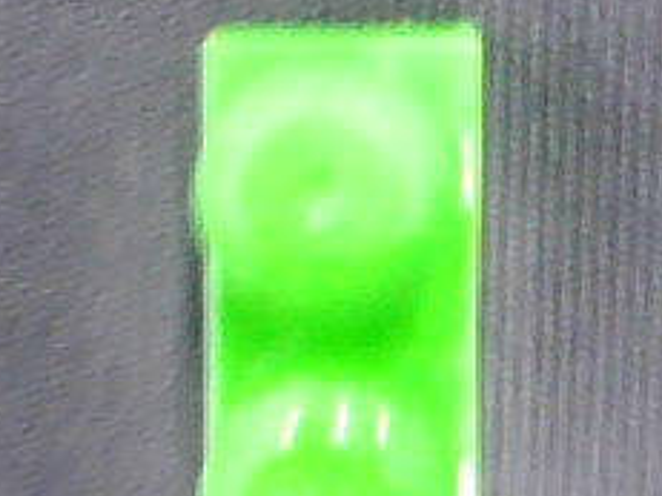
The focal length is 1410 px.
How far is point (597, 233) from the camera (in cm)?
17.7
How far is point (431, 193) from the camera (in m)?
0.139
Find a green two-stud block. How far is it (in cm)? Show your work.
Position in the image: (336, 331)
Edge pixels: (204, 332), (477, 332)
Apparent size = 477 - 204 = 273 px
Real size ≈ 2.9 cm
Distance = focal length × real size / apparent size = 1410 × 2.9 / 273 = 15.0 cm
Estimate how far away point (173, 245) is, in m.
0.185
